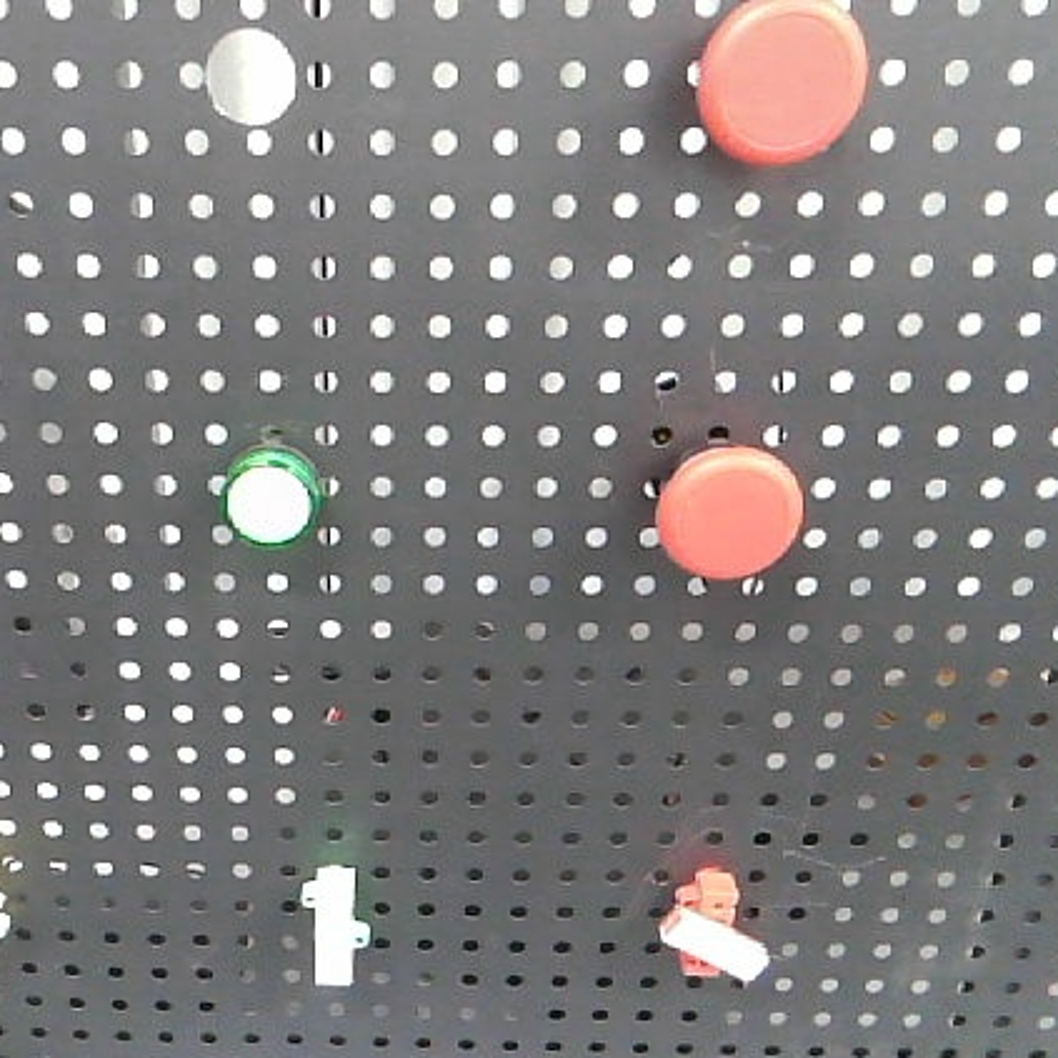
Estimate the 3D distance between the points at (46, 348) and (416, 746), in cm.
16.6
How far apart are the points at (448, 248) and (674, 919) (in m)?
0.231
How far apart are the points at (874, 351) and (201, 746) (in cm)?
23.3
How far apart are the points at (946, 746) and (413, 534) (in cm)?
18.6
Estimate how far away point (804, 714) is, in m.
0.389
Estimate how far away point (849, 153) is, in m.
0.316
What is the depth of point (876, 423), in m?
0.346
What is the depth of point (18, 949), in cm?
44.1
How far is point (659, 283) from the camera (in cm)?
32.9
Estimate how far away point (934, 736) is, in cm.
39.2
